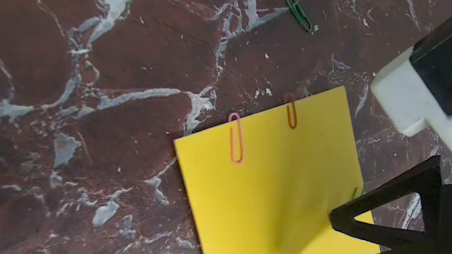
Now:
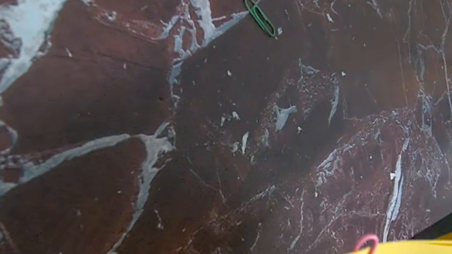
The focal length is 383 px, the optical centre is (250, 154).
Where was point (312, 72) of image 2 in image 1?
[343, 68]
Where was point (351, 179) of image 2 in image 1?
[373, 170]
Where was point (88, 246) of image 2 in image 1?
[140, 168]
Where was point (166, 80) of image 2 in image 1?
[213, 53]
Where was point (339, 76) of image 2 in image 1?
[370, 76]
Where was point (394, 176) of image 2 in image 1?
hidden
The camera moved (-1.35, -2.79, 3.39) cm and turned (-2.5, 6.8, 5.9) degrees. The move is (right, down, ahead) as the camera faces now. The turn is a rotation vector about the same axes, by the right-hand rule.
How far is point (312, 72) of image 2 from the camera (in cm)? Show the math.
Match in image 1: (343, 68)
Lens distortion: small, but non-square pixels can throw off triangulation
Estimated depth ≈ 26.5 cm
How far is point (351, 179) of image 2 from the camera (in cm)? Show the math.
Match in image 1: (373, 170)
Lens distortion: small
Corrected for the turn = (373, 170) rotated by (2.5, -6.8, -5.9) degrees = (325, 143)
Shift in y = 143 − 179 = -36 px
Pixels from centre = 143 − 154 = -11 px
Depth = (focal length × move down − pixels from centre × move ahead) ÷ shift = (383 × (-2.79) − (-11) × 3.39) ÷ (-36) = (-1068.57 − (-37.29)) ÷ (-36) = -1031.28 ÷ (-36) = 28.6 cm
